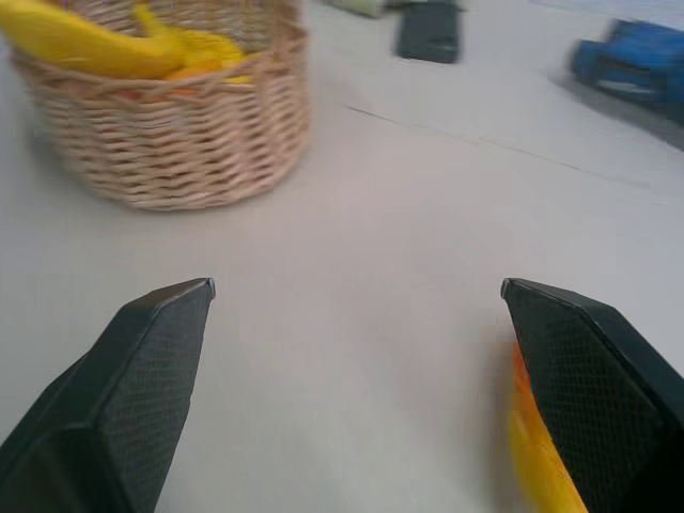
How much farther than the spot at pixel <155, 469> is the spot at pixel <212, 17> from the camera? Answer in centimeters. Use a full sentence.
Measured from the camera, the spot at pixel <212, 17> sits behind the spot at pixel <155, 469> by 31.9 cm.
